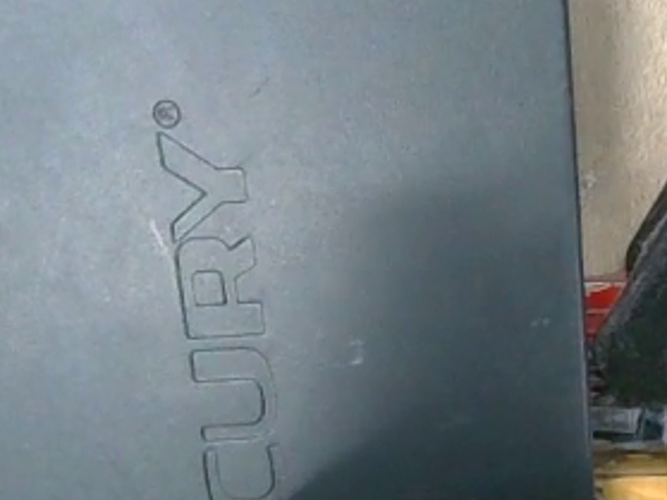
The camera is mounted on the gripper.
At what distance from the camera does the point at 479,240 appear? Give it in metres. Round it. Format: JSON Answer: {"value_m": 0.14}
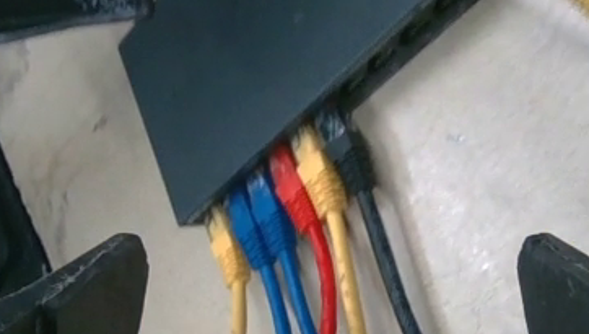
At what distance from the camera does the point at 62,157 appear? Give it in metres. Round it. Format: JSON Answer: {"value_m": 0.42}
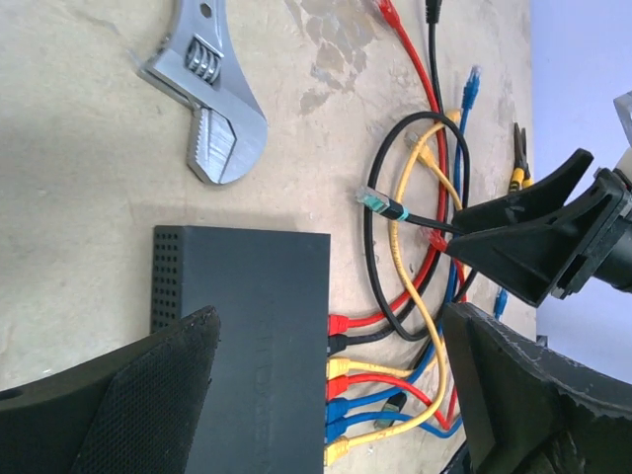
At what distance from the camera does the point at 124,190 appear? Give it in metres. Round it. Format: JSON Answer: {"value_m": 0.20}
